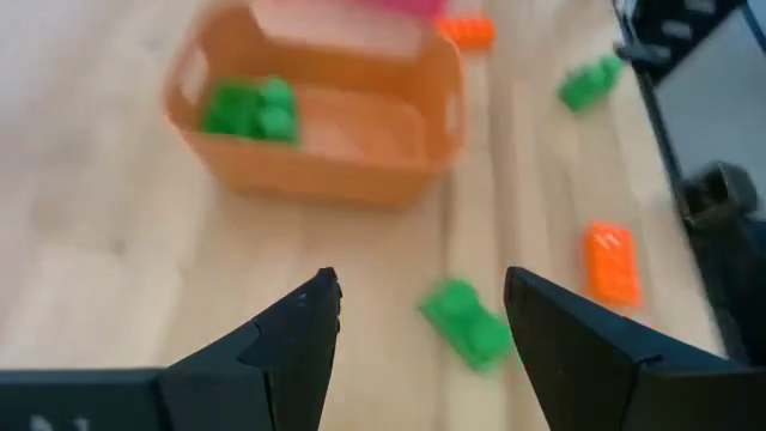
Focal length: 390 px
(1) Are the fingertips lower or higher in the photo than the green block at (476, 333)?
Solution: higher
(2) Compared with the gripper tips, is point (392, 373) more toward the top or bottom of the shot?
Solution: bottom
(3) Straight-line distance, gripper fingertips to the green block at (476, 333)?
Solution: 16.0 cm
